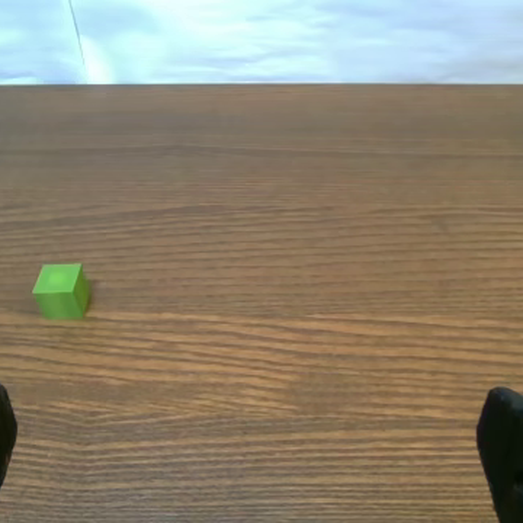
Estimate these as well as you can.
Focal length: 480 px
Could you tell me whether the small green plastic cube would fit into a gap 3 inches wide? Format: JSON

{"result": true}

